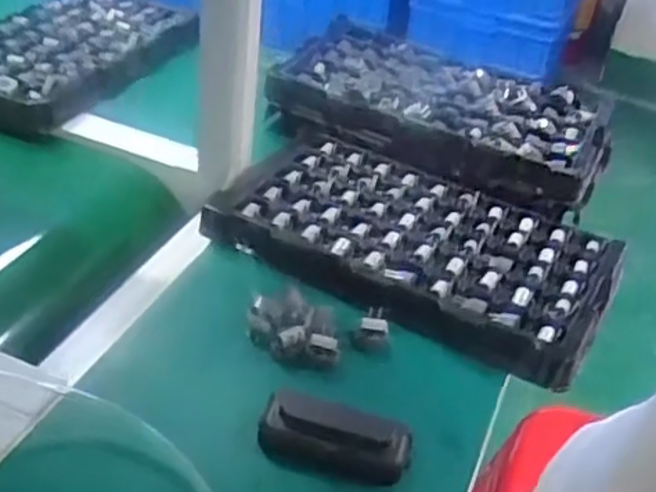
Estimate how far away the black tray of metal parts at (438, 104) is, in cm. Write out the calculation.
Opposite edges: (275, 64), (607, 163)
Actual span ≈ 39.8 cm
Span in the image = √((607 - 275)² + (163 - 64)²) = 346 px
Focal length ≈ 800 px
Depth = focal length · actual span / span in the image = 800 · 39.8 / 346 = 92.0 cm
